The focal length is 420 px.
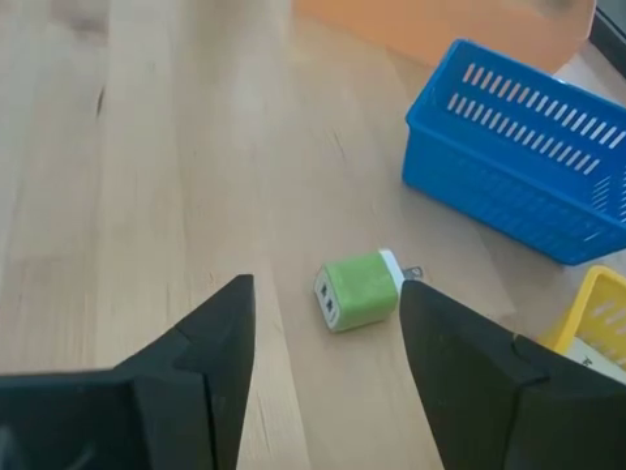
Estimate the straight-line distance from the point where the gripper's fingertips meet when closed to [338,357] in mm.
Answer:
123

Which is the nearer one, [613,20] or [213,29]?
[213,29]

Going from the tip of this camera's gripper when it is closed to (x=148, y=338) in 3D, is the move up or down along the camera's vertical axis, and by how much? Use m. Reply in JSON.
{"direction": "down", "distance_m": 0.034}

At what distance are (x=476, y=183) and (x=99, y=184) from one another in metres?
0.229

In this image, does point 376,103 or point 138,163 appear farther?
point 376,103

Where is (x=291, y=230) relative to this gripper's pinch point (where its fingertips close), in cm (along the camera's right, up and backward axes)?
(-2.0, 2.1, -15.3)

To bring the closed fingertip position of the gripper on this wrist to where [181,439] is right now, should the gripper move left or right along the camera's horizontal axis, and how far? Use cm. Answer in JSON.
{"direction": "left", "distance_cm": 2.3}

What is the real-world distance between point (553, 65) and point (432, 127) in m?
0.107

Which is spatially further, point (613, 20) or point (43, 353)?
point (613, 20)

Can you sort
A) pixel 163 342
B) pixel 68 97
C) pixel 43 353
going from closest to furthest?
pixel 163 342, pixel 43 353, pixel 68 97

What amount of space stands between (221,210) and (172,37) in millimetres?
180

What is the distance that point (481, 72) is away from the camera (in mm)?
311

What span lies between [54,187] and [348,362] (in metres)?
0.199

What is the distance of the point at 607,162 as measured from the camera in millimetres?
312

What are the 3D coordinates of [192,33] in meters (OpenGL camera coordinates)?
(-0.101, 0.169, -0.351)

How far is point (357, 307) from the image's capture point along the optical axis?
0.209 meters

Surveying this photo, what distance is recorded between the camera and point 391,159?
0.309 metres

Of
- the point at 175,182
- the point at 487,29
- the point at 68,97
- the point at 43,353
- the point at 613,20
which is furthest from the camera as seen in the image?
the point at 613,20

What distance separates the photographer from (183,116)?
0.977 feet

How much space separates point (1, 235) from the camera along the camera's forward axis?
227 millimetres

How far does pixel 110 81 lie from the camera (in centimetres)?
30.5

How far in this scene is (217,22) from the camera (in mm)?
365

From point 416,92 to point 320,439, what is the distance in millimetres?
279

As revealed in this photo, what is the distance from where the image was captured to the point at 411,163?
275 mm

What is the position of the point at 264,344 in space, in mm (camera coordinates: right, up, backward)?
(-26, -56, -221)

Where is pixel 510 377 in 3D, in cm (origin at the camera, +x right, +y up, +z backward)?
(2.9, -2.1, -6.4)

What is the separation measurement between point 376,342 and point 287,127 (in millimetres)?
166
